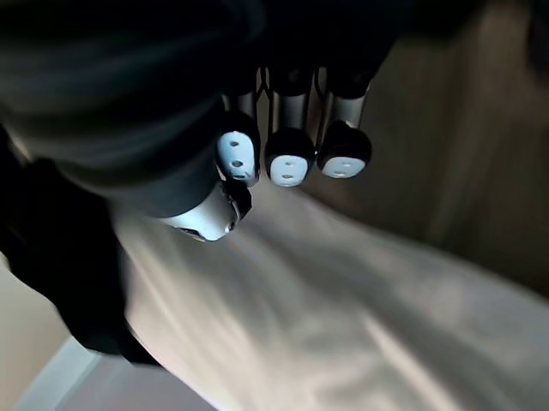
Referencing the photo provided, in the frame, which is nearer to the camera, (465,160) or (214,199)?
(214,199)

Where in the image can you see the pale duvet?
(343, 325)

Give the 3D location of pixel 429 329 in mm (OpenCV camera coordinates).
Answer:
(108, 76, 172)

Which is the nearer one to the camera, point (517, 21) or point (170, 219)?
point (170, 219)

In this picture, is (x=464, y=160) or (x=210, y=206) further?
(x=464, y=160)

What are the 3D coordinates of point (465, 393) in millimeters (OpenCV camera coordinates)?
(116, 105, 150)

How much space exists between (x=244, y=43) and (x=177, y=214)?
53 mm

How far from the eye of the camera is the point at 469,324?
167 mm

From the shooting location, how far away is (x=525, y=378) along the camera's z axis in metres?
0.15

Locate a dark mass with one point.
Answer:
(60, 283)

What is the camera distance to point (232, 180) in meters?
0.11

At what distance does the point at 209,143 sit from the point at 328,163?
2.13 inches

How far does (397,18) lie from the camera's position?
0.220 ft

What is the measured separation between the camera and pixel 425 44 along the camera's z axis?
0.19 metres

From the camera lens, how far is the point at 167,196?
0.246 ft

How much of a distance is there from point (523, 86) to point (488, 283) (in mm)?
131

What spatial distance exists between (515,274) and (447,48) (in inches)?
6.40

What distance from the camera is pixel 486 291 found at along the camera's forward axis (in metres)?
0.17

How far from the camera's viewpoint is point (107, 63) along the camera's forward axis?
4.5cm
